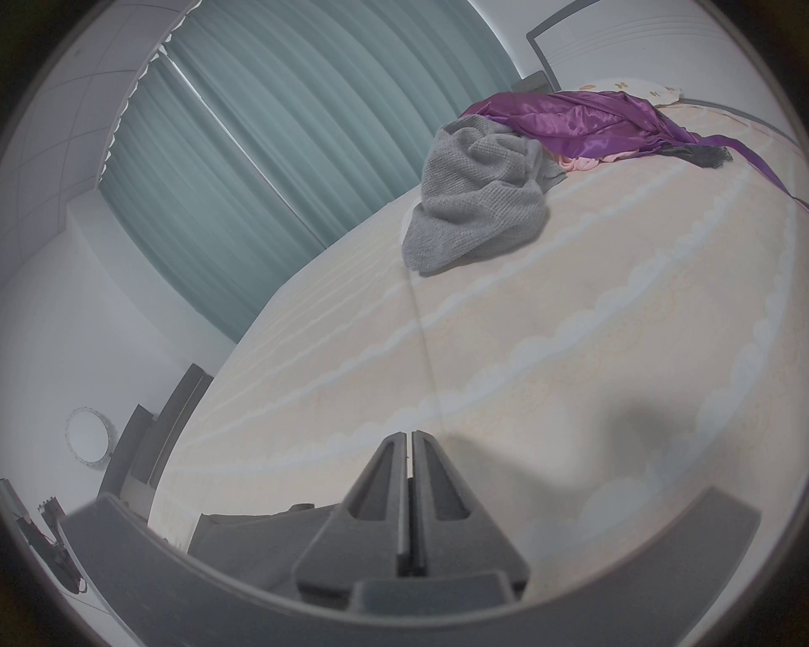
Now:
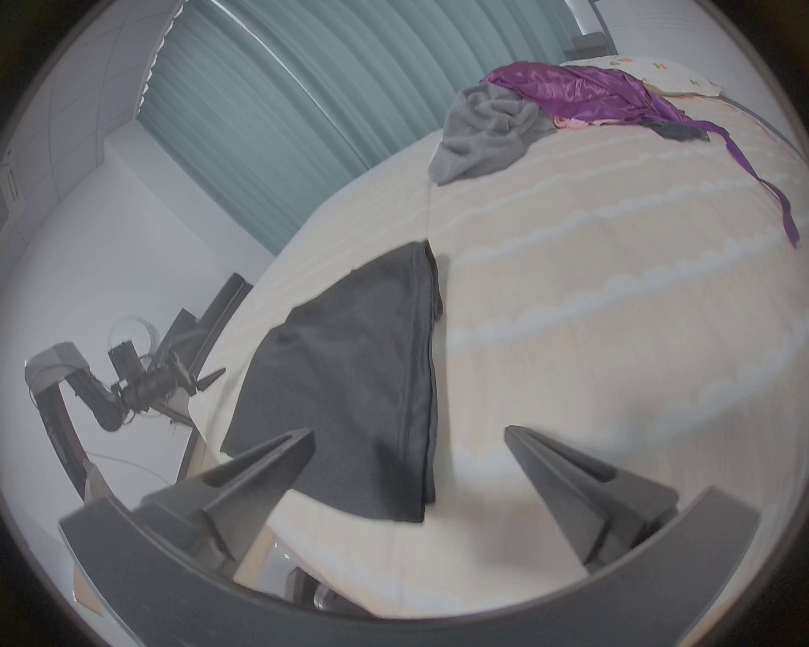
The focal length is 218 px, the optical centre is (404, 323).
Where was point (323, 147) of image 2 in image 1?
[277, 227]
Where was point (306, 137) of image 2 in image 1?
[259, 217]
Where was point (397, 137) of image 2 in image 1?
[352, 211]
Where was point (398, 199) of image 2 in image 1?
[362, 297]
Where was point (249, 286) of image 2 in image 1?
[210, 377]
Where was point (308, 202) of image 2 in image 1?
[266, 286]
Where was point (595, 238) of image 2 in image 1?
out of view
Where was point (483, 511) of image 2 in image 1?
out of view
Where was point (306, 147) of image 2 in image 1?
[260, 227]
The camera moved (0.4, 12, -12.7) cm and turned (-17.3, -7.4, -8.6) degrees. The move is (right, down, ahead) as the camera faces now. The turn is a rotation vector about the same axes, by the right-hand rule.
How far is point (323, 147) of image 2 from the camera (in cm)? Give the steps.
Same point in image 1: (277, 227)
Lens distortion: too large to triangulate
Estimated depth ≈ 128.7 cm
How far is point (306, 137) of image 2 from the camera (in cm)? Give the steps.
Same point in image 1: (259, 217)
Lens distortion: too large to triangulate
Estimated depth ≈ 122.8 cm
